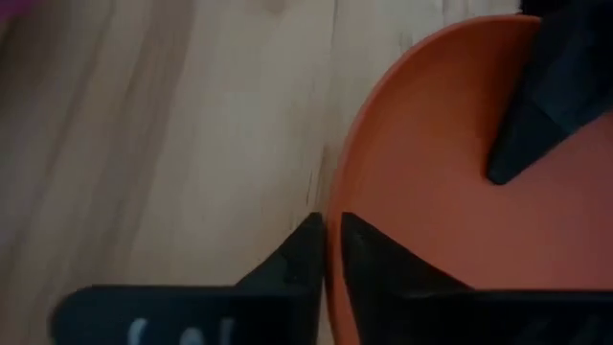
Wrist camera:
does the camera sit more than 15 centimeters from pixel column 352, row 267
Nope.

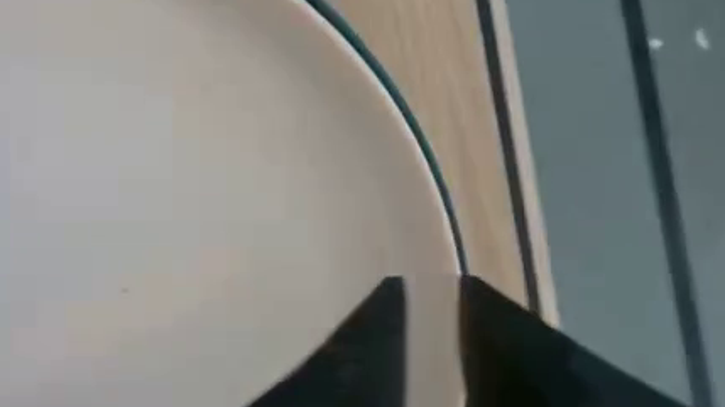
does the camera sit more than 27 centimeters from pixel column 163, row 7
Nope.

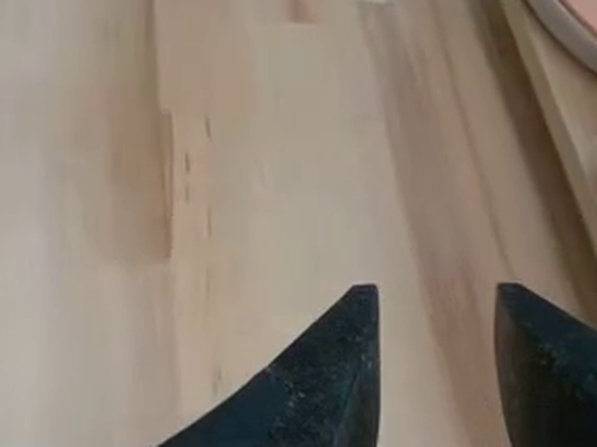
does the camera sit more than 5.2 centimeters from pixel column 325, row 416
Yep.

